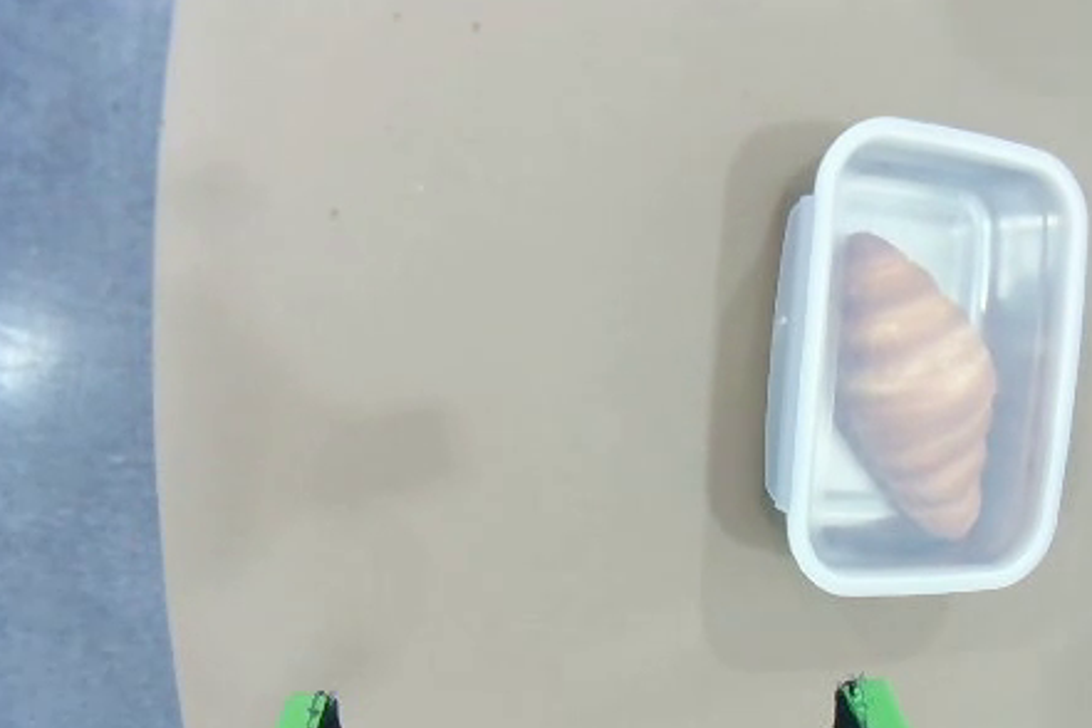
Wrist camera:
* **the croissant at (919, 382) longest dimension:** 12.6 cm
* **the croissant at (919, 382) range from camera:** 41.5 cm
